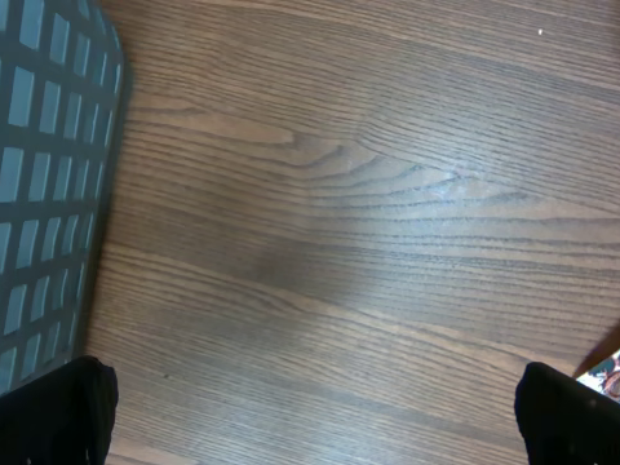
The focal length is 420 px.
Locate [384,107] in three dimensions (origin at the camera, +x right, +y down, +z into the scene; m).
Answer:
(0.058, -0.096, 0.325)

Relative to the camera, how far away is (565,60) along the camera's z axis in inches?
12.43

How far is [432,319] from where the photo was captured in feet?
1.096

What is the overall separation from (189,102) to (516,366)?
0.334 metres

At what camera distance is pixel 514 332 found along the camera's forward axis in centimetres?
33.1

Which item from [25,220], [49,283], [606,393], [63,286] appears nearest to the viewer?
[25,220]

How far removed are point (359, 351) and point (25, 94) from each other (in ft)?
0.911

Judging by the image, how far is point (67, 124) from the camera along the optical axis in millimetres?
245

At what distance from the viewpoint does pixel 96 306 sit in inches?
13.64

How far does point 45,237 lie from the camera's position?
9.53 inches

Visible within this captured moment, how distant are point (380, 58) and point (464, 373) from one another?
0.258 m

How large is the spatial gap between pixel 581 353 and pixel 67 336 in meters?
0.391

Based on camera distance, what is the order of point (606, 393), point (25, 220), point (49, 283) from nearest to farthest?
point (25, 220) → point (49, 283) → point (606, 393)

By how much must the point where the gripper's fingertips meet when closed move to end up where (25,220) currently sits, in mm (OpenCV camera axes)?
(-149, -40, 124)

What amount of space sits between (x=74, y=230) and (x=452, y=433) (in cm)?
32.5

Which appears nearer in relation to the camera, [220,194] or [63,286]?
[63,286]

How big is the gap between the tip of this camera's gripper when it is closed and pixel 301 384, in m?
0.264

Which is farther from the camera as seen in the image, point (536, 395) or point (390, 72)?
point (390, 72)

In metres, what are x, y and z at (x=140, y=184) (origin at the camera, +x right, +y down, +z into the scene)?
(-0.137, -0.039, 0.338)

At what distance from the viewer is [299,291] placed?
0.337 meters

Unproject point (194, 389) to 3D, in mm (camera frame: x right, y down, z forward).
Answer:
(-96, 131, 347)

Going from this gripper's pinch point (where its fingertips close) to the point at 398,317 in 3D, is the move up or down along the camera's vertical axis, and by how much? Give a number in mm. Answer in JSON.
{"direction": "down", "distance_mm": 34}

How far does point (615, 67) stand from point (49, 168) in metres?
0.396

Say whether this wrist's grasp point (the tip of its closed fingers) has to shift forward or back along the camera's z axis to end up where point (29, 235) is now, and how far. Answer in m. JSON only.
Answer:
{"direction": "forward", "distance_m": 0.131}

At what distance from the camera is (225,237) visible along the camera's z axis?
0.337m

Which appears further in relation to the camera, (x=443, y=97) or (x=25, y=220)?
(x=443, y=97)

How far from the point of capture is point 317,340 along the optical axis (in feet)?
1.114
